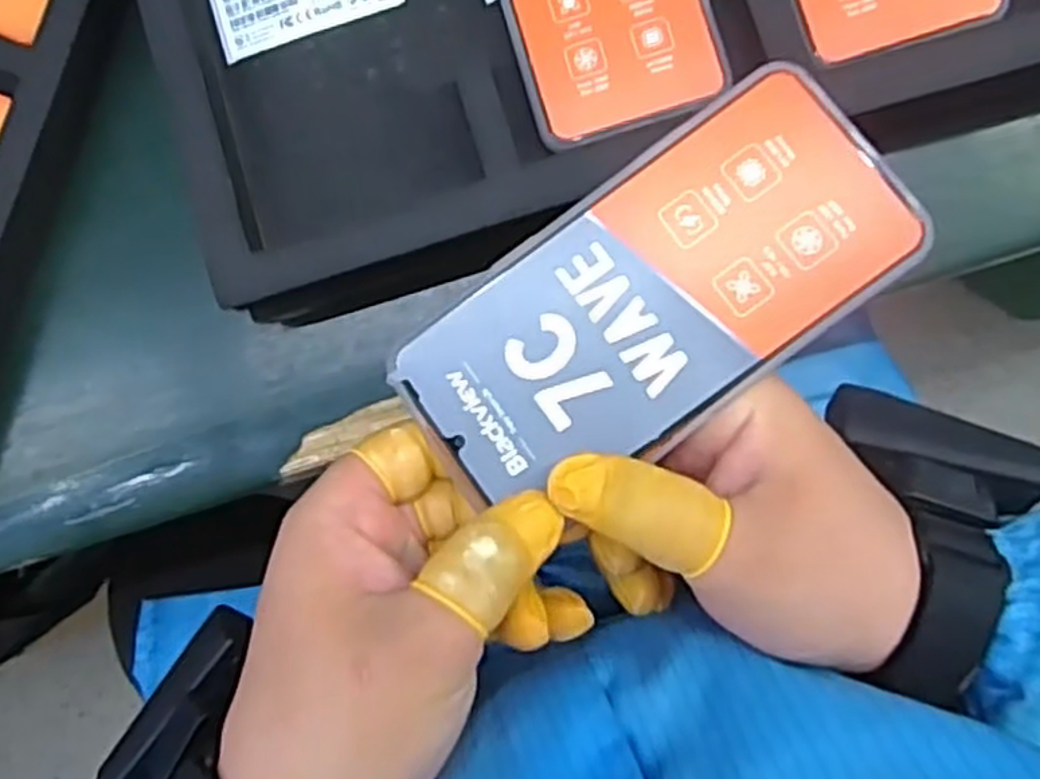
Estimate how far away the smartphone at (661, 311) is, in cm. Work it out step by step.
Opposite edges: (441, 466), (868, 143)
Real size across the view: about 17.2 cm
Apparent size = sqrt((868 - 441)^2 + (466 - 143)^2) = 535 px
Focal length: about 880 px
Distance = focal length * real size / apparent size = 880 * 17.2 / 535 = 28.3 cm
